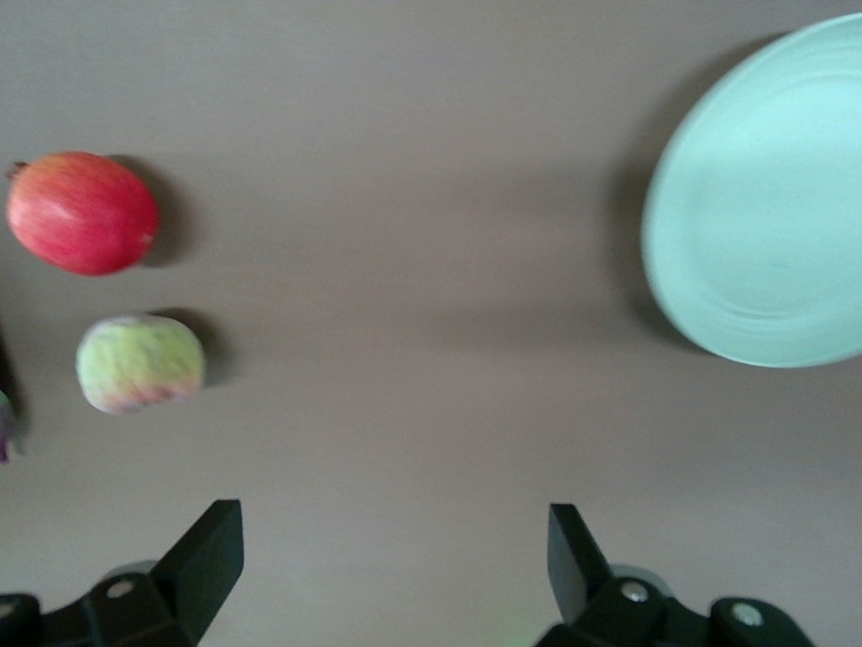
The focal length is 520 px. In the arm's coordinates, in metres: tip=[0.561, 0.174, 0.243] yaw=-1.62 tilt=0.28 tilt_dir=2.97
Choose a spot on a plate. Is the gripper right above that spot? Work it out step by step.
Plate: pixel (752, 212)
Where the gripper would land: (427, 280)
Offset right in the image: about 0.224 m
Offset up in the image: about 0.052 m
Image right, in the arm's axes = (cos(yaw), sin(yaw)) = (cos(-1.62), sin(-1.62)) = (-0.049, -0.999)
Image up, in the arm's axes = (-sin(yaw), cos(yaw)) = (0.999, -0.049)
Move = offset right * image right + offset up * image up = 0.224 * (-0.049, -0.999) + 0.052 * (0.999, -0.049) = (0.041, -0.226) m
Target = tip + move = (0.561, 0.174) + (0.041, -0.226) = (0.602, -0.052) m
Distance to move = sqrt(0.041^2 + (-0.226)^2) = 0.230 m
Lined up (within 0.02 m)? 0.230 >= 0.02, so no
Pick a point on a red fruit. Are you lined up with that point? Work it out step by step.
Red fruit: pixel (82, 212)
Where the gripper would land: (427, 280)
Offset right in the image: about -0.203 m
Offset up in the image: about 0.063 m
Image right, in the arm's axes = (cos(yaw), sin(yaw)) = (cos(-1.62), sin(-1.62)) = (-0.049, -0.999)
Image up, in the arm's axes = (-sin(yaw), cos(yaw)) = (0.999, -0.049)
Move = offset right * image right + offset up * image up = -0.203 * (-0.049, -0.999) + 0.063 * (0.999, -0.049) = (0.073, 0.200) m
Target = tip + move = (0.561, 0.174) + (0.073, 0.200) = (0.634, 0.374) m
Distance to move = sqrt(0.073^2 + 0.200^2) = 0.213 m
Lined up (within 0.02 m)? 0.213 >= 0.02, so no
